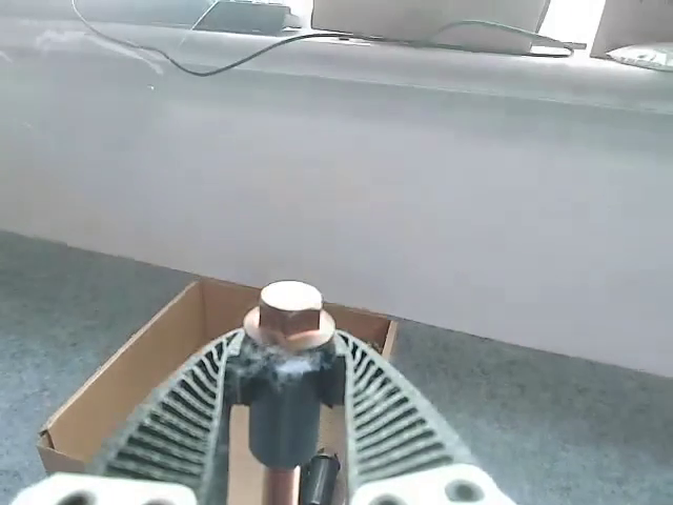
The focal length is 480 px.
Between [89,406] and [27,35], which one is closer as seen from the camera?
[89,406]

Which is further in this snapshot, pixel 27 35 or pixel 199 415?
pixel 27 35

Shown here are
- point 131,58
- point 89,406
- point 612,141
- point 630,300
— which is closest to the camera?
point 89,406

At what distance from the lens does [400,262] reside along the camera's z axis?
48.5 cm

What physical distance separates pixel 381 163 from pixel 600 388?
28.2 centimetres

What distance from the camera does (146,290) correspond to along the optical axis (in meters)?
0.55

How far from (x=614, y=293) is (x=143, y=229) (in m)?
0.50

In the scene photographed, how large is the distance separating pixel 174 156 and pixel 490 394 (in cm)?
39.4

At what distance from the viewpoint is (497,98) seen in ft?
1.29

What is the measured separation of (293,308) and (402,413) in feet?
0.11

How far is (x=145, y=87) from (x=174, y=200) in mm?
122

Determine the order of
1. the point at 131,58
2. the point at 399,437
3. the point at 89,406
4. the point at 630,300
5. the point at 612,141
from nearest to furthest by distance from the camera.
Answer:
the point at 399,437 < the point at 89,406 < the point at 612,141 < the point at 630,300 < the point at 131,58

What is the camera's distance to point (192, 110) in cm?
48.8

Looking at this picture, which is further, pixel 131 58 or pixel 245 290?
pixel 131 58

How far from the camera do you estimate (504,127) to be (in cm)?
40.5

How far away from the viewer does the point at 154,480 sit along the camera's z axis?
0.251 ft

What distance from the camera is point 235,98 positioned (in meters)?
0.47

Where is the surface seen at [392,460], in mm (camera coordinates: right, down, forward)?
(11, 37, 81)

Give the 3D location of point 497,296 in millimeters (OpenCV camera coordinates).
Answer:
(163, 50, 465)

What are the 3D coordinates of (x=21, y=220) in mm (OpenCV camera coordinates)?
(-413, -32, 644)

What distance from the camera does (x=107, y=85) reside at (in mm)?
507

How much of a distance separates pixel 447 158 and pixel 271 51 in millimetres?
177

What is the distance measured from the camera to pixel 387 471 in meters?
0.08
